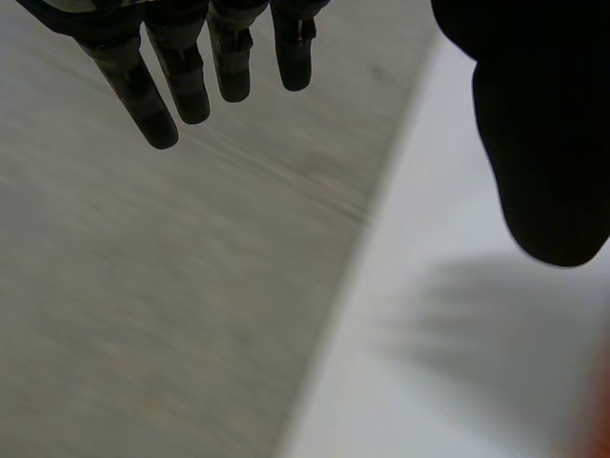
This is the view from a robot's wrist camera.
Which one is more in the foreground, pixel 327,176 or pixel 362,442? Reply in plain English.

Closer: pixel 362,442

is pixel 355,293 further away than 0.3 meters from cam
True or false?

True.

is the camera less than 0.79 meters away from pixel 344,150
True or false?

True.

